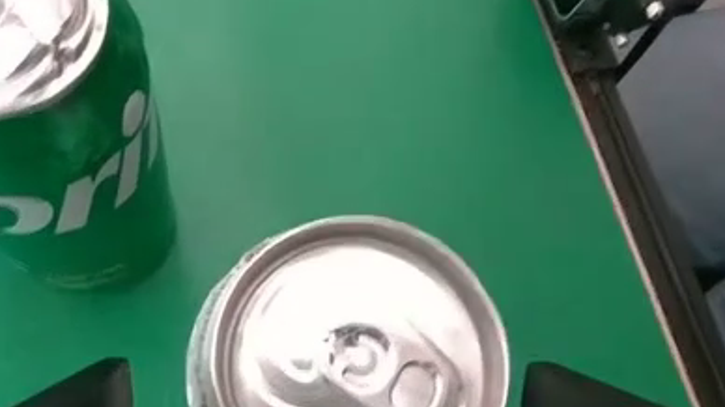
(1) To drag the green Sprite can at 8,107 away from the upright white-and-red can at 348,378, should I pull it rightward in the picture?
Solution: no
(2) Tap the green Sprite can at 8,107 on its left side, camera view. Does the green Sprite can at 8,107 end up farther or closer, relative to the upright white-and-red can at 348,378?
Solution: closer
